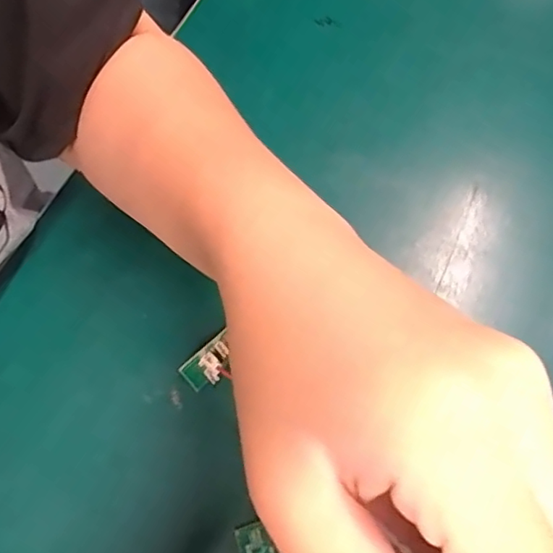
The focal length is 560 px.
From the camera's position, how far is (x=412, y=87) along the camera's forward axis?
0.476 meters

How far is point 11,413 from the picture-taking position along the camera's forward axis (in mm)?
294

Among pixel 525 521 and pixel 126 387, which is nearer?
pixel 525 521

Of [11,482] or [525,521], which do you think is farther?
[11,482]

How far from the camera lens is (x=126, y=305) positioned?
310 mm

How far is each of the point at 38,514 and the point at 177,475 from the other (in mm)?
61

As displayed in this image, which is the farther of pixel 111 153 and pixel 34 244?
pixel 34 244

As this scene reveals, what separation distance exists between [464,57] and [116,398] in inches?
14.77

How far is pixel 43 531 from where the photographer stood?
26.8 centimetres

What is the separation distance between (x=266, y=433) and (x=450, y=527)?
41 millimetres

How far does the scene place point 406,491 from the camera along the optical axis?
0.101 m

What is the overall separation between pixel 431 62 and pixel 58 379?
371mm

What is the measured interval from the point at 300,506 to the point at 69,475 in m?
0.195

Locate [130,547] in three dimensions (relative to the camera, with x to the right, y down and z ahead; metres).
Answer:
(-0.060, 0.114, 0.261)

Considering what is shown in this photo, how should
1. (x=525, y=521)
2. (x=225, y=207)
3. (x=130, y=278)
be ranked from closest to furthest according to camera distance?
(x=525, y=521)
(x=225, y=207)
(x=130, y=278)

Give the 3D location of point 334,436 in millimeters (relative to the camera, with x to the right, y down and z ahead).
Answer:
(12, 30, 111)

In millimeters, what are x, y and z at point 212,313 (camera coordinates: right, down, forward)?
(-31, 17, 295)

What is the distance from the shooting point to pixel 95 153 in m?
0.269

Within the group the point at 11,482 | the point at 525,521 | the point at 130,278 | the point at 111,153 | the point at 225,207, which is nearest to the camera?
the point at 525,521

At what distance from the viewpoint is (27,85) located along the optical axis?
0.242m

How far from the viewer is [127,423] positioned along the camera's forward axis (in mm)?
286

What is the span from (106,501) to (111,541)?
0.053ft

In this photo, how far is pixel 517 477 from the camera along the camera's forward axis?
100 millimetres
